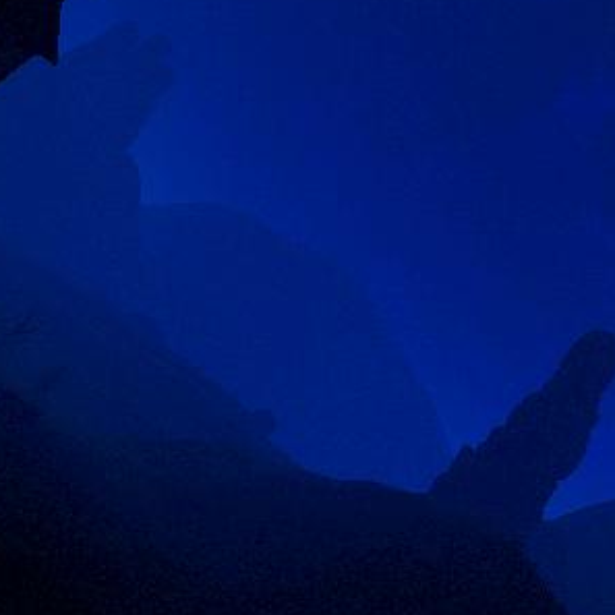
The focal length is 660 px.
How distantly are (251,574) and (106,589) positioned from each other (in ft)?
57.6

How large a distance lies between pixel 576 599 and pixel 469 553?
126 feet

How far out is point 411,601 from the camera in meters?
35.9

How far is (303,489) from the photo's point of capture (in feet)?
195

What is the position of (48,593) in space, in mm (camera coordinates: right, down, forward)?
(-8224, 9569, 24396)

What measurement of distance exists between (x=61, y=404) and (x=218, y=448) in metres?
18.2

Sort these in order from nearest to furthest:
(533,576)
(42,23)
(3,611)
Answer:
(3,611)
(42,23)
(533,576)

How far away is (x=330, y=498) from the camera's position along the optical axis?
191ft

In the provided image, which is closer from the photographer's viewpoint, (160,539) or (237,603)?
(237,603)

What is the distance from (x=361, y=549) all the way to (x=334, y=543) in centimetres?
455

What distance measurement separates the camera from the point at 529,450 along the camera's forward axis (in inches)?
2646

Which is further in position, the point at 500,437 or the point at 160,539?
the point at 500,437

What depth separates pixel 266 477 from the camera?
209 ft

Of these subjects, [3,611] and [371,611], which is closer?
[3,611]

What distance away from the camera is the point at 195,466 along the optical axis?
63.3 metres

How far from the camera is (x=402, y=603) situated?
35.5 m

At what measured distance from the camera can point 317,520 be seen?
53.8m

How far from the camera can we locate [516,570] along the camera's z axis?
1536 inches

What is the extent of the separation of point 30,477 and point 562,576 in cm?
6210

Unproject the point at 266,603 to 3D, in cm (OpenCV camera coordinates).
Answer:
(-177, 1583, 3657)

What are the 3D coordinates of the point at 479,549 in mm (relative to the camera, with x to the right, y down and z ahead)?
(11482, 15905, 42011)

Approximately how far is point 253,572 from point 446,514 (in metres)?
16.6

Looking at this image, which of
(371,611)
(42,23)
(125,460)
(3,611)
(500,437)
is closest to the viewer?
(3,611)
